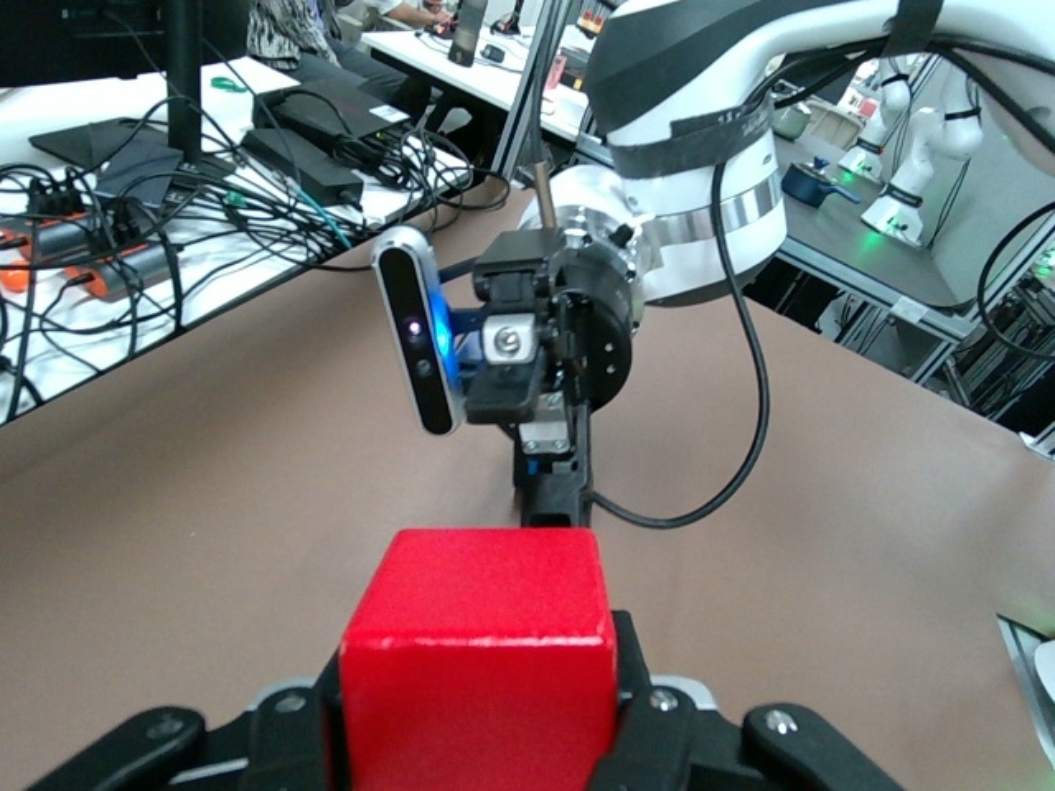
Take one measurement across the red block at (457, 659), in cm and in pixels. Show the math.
Real size ≈ 4.7 cm
Endpoints: (340, 659), (615, 659)
Apparent size = 615 − 340 = 275 px
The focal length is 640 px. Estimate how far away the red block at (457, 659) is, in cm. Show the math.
Distance from the camera = focal length × real size ÷ apparent size = 640 × 4.7 ÷ 275 = 10.9 cm
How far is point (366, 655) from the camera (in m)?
0.109
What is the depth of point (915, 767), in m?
0.556
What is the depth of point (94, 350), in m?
0.595
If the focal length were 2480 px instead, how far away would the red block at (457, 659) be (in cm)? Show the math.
Distance from the camera = focal length × real size ÷ apparent size = 2480 × 4.7 ÷ 275 = 42.4 cm
